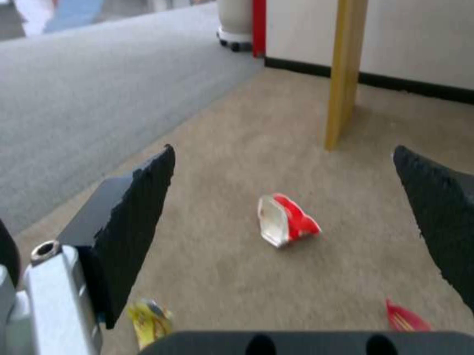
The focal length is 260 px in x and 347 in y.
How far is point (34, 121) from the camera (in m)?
1.075
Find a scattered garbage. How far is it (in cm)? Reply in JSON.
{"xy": [151, 320], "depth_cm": 43.9}
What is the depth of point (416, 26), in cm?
120.8
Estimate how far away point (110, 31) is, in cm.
248.5
